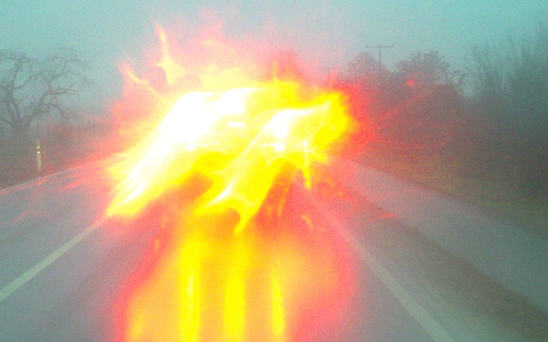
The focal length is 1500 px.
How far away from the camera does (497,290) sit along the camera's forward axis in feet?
48.6

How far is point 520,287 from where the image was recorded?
14.7 metres

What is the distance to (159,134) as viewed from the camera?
2176 cm

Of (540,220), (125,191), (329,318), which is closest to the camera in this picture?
(329,318)

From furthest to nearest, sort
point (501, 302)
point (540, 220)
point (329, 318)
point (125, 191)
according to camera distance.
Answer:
point (540, 220)
point (125, 191)
point (501, 302)
point (329, 318)

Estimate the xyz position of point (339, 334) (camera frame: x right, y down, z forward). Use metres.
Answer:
(0.47, 1.17, 10.81)

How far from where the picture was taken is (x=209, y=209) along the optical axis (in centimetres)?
2182

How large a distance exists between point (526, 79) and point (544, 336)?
89.5 feet

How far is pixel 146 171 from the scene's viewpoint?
21.8 metres

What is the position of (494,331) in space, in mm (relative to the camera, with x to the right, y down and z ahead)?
(1690, 1219, 11554)

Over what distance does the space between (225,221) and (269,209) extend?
67 cm

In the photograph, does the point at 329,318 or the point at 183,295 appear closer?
the point at 329,318

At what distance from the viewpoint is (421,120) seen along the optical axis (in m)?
54.7

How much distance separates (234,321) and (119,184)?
8.45 ft

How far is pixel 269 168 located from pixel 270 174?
87 mm

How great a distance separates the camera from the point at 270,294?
71.6 feet

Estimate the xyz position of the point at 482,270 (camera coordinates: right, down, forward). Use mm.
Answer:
(2270, 1081, 16449)

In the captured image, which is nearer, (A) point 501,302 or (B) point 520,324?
(B) point 520,324

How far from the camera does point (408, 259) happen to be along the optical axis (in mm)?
17460

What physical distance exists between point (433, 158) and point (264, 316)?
2776cm

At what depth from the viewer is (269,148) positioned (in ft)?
71.5

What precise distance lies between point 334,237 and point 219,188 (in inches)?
71.3
